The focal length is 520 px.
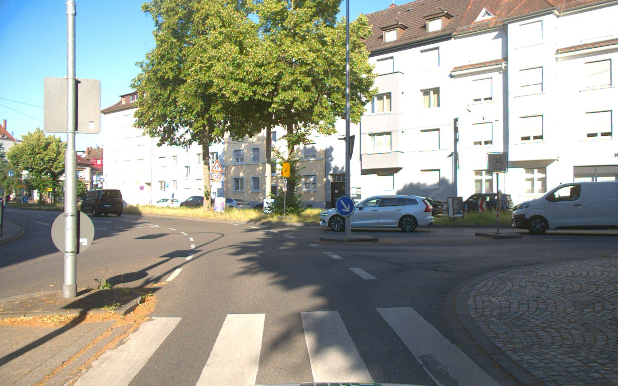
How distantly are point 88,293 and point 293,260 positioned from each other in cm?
528

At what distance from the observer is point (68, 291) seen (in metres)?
7.75

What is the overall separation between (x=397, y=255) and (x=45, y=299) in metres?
7.96

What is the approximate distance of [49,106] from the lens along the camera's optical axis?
7254 millimetres

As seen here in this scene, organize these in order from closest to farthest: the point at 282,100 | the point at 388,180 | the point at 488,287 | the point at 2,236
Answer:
the point at 488,287 < the point at 2,236 < the point at 282,100 < the point at 388,180

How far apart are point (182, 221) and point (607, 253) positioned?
23118 millimetres

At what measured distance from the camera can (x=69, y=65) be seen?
719cm

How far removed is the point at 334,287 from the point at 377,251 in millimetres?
5434

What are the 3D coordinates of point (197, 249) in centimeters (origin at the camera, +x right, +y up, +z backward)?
(-329, -160, -1471)

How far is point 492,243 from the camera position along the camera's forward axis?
50.5ft

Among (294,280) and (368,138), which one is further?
(368,138)

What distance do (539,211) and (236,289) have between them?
1433cm

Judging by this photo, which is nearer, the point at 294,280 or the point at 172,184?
the point at 294,280

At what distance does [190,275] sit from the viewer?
9.81m

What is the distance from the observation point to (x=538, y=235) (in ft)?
58.1

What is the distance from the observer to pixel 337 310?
22.8ft

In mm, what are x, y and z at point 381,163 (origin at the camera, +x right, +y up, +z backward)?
(5700, 2115, -44020)

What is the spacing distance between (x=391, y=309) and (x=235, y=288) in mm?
2871

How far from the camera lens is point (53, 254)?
1378 centimetres

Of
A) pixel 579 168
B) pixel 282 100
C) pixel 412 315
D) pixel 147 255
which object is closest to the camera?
pixel 412 315

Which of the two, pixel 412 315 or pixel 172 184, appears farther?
pixel 172 184

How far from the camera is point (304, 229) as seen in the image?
2254cm

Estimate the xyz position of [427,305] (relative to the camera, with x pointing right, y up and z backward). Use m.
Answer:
(1.54, -1.49, -7.05)
